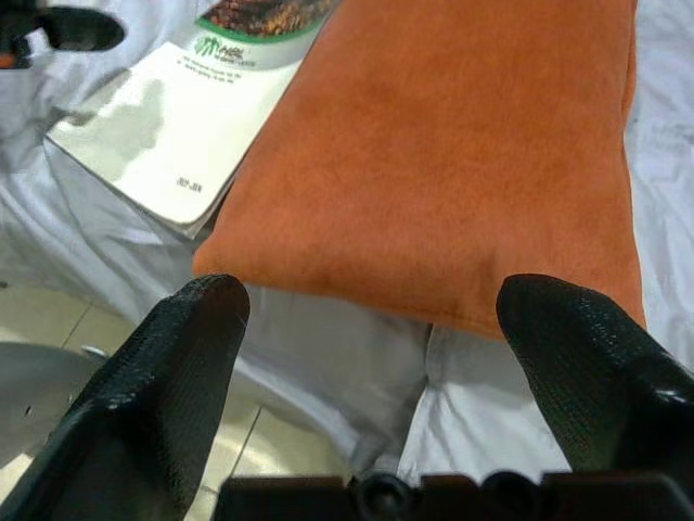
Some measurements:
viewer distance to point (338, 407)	392 mm.
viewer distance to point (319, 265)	218 mm.
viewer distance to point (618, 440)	64 mm.
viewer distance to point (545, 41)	223 mm.
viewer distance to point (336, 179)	216 mm.
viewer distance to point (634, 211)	265 mm.
